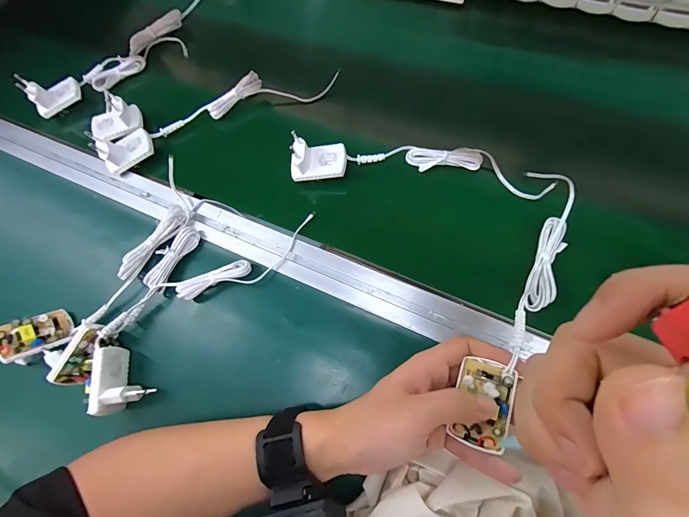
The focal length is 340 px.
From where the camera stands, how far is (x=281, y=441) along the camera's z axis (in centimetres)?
24.6

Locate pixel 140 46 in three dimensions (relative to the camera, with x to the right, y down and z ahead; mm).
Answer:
(-295, -306, 494)

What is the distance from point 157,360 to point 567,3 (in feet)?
1.989

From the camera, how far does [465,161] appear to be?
358mm

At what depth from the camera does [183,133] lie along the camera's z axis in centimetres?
44.1

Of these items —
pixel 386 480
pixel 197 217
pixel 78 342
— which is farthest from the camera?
pixel 197 217

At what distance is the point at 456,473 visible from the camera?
259mm

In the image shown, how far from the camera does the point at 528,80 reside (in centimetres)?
46.4

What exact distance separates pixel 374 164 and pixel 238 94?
0.197 m

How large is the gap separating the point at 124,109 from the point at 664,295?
52.6 centimetres

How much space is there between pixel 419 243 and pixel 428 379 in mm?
204

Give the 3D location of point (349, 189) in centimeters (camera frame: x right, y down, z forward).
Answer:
(0.6, -8.1, 40.0)

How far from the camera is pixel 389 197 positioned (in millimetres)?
405

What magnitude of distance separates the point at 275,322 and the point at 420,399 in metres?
0.175

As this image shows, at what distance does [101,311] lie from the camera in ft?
1.211

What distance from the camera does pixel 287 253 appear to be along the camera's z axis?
14.13 inches

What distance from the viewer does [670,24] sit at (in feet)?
1.210

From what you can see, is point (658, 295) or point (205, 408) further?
point (205, 408)

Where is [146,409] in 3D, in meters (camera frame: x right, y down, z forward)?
(-0.191, 0.145, 0.331)

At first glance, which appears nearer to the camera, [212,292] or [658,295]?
[658,295]

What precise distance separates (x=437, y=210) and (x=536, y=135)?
0.211 meters

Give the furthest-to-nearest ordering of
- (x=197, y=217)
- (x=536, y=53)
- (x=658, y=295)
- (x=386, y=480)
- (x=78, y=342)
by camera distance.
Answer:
1. (x=536, y=53)
2. (x=197, y=217)
3. (x=78, y=342)
4. (x=386, y=480)
5. (x=658, y=295)

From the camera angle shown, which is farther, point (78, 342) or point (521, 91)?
point (521, 91)
